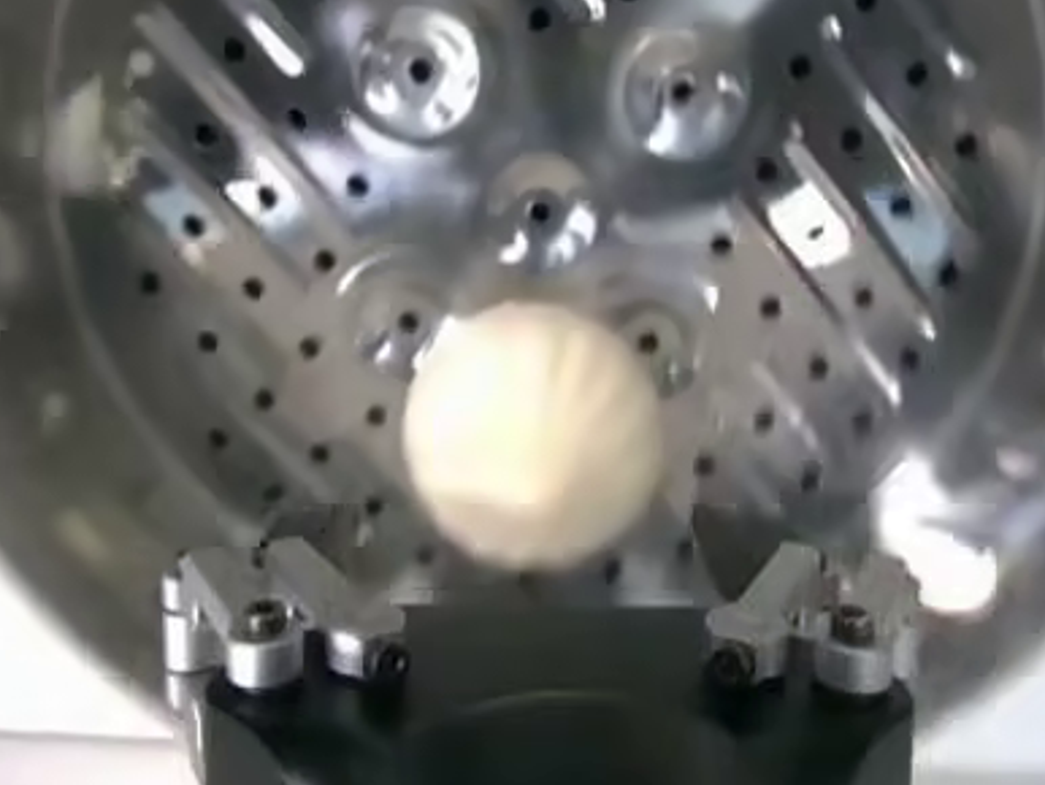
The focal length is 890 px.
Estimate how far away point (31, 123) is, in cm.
23.6
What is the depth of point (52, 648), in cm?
50.0
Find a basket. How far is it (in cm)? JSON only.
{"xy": [965, 136], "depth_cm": 24.6}
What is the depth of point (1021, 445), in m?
0.24
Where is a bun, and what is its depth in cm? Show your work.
Position in the image: (531, 434)
Edges: (531, 301), (531, 569)
Size in pixels = 569 − 301 = 268 px
Real size ≈ 7.5 cm
Distance from the camera = focal length × real size / size in pixels = 890 × 7.5 / 268 = 24.9 cm
